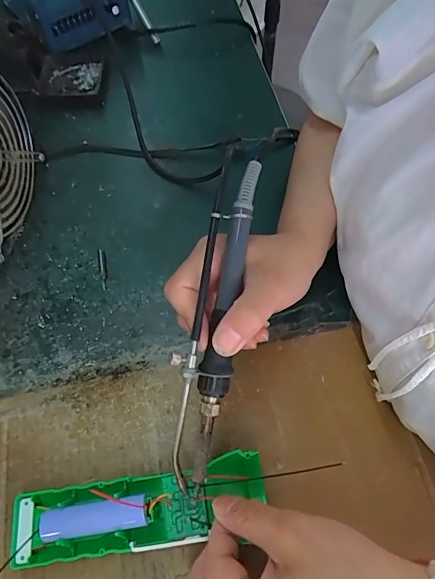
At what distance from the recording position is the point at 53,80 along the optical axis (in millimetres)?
432

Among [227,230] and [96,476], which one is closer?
[227,230]

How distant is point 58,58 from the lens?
16.59 inches

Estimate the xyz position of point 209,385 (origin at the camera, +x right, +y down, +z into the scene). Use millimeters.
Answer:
(-5, 57, 240)

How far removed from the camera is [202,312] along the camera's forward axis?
243 mm

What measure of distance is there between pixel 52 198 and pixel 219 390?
0.857 ft

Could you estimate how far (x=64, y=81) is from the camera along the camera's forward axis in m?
0.433

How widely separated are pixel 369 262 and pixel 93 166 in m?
0.287

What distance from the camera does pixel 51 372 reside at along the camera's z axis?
1.049ft

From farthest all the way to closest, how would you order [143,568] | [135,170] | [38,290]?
[135,170], [38,290], [143,568]

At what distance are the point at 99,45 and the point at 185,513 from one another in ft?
1.499

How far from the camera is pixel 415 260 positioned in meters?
0.231

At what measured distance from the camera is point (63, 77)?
1.420ft

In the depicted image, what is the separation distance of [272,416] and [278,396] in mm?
16

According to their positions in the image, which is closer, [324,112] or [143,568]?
[143,568]

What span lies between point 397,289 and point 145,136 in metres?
0.294

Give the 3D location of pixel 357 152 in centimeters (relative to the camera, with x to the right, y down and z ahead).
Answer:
(8.8, -8.6, 26.0)

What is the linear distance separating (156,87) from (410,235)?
0.344 m

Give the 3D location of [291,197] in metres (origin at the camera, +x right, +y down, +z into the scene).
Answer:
(0.057, -0.071, 0.318)

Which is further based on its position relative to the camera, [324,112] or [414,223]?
[324,112]

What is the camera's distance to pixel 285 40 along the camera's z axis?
1174 mm

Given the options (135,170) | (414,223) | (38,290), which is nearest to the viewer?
(414,223)

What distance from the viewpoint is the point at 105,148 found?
41.9cm
